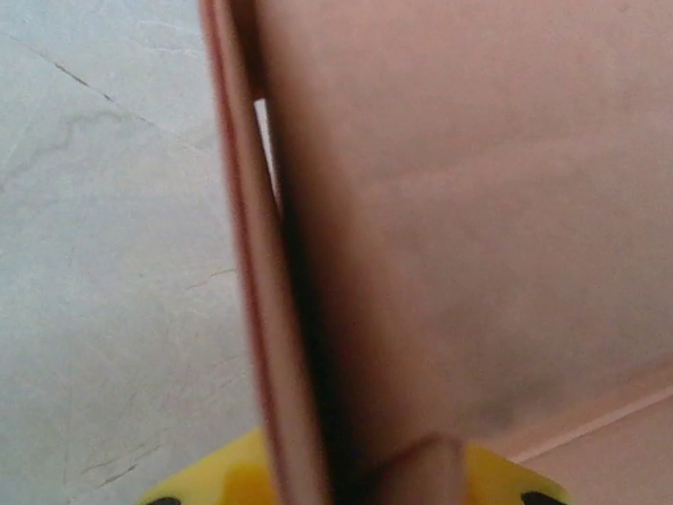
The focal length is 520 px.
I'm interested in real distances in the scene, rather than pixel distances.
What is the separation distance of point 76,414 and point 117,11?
12.7cm

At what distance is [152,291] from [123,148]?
4.5 cm

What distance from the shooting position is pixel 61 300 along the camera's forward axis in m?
0.139

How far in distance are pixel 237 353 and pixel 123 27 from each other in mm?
114

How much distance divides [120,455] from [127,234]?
0.201 ft

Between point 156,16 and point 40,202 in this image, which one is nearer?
point 40,202

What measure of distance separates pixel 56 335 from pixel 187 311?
3.6cm

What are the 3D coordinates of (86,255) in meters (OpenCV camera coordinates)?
(-0.070, 0.001, 0.146)

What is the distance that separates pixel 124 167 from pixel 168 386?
67mm

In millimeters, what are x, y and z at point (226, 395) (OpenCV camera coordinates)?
(-34, 44, 161)

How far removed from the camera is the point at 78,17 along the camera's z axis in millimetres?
161

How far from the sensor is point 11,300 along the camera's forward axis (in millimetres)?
132

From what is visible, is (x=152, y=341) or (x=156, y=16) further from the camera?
(x=156, y=16)

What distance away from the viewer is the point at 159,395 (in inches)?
5.84

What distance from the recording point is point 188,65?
18.2 cm

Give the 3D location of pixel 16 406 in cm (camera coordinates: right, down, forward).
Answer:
(-7.8, 3.7, 12.7)

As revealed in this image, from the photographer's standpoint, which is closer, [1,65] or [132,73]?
[1,65]

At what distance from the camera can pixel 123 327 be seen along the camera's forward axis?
0.482ft

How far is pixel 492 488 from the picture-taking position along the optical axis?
6.4 cm

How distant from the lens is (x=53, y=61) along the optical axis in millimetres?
153

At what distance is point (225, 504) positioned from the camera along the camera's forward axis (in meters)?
0.064
